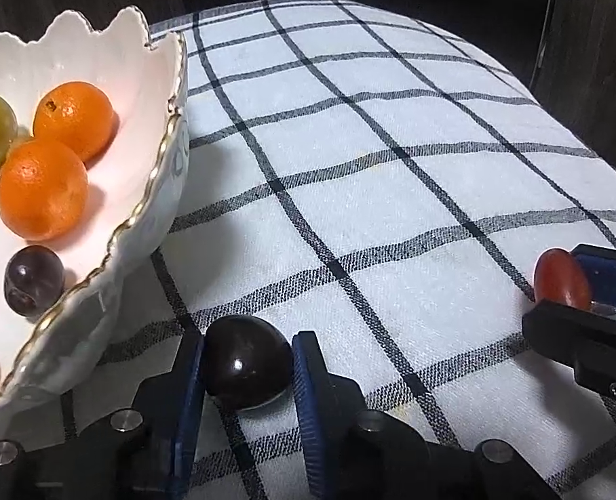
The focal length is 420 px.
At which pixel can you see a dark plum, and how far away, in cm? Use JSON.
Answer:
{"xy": [34, 282], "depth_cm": 12.6}

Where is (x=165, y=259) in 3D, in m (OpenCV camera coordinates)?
(-0.059, 0.004, 0.165)

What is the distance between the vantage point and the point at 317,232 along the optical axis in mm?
170

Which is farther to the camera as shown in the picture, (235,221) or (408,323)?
(235,221)

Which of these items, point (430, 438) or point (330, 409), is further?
point (430, 438)

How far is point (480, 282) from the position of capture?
0.149m

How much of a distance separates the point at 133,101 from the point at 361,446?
18.2 centimetres

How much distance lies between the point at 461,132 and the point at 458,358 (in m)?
0.122

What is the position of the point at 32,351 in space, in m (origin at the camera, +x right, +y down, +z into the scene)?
(-0.053, 0.021, 0.067)

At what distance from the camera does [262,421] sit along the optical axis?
0.125 meters

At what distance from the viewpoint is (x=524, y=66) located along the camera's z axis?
391mm

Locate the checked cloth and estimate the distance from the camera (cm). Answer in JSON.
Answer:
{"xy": [389, 197], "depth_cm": 17.8}

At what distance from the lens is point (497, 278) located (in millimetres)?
150

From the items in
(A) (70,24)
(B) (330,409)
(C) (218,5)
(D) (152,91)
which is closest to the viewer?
(B) (330,409)

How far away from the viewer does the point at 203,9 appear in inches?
24.51

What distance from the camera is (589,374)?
0.285 ft

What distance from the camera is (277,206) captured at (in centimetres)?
18.0

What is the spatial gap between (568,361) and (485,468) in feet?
0.178

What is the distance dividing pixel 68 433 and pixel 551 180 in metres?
0.232
